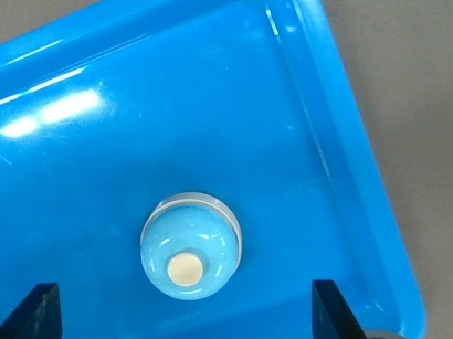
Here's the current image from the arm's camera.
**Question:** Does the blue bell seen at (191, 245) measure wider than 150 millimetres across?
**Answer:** no

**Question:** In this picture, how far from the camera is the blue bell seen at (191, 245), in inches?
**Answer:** 9.5

